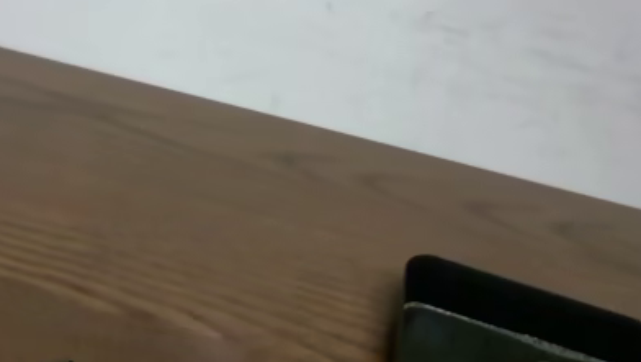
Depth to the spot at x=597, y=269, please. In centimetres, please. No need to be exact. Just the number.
49
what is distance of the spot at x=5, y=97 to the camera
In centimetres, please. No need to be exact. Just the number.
50
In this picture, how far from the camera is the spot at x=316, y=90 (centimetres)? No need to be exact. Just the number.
59
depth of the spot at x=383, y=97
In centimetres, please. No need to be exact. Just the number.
59
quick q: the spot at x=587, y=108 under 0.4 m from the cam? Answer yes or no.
no
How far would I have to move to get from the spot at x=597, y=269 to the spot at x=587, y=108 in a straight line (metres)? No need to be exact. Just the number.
0.18
